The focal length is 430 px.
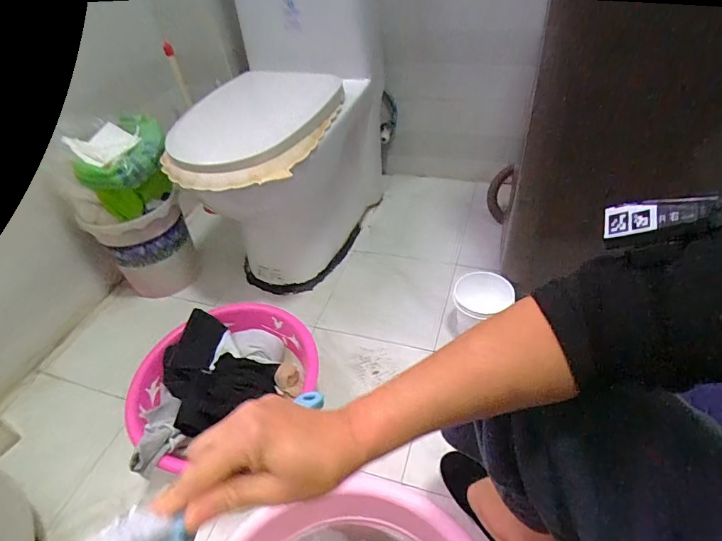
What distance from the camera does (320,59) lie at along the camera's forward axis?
3.822 ft

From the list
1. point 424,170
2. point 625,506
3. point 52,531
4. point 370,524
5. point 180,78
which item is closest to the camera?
point 625,506

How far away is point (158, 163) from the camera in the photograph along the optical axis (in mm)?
932

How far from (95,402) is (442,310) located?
82.4cm

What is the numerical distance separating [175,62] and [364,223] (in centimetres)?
68.2

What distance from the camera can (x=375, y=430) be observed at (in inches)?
12.00

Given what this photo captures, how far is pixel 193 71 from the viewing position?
3.795 feet

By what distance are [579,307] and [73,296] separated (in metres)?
1.168

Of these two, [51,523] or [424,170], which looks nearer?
[51,523]

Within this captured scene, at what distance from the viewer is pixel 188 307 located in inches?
45.06

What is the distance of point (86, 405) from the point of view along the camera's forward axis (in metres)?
0.958

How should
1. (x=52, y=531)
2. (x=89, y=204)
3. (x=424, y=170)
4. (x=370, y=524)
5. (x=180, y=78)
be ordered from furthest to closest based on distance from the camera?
(x=424, y=170)
(x=180, y=78)
(x=89, y=204)
(x=52, y=531)
(x=370, y=524)

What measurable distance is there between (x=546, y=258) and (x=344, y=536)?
2.634 ft

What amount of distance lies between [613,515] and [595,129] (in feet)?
1.909

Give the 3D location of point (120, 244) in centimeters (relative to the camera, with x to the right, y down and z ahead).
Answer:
(-57.8, -6.2, 102.6)

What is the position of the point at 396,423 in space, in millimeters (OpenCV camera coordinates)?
(26, 111, 308)

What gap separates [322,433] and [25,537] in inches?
27.89

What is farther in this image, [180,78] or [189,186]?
[180,78]

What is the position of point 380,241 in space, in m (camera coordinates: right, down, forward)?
(0.058, -0.087, 1.264)

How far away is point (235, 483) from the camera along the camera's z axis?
284 mm

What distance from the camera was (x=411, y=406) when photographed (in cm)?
31.2

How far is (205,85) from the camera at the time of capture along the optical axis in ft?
3.852

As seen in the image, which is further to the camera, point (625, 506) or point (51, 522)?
point (51, 522)
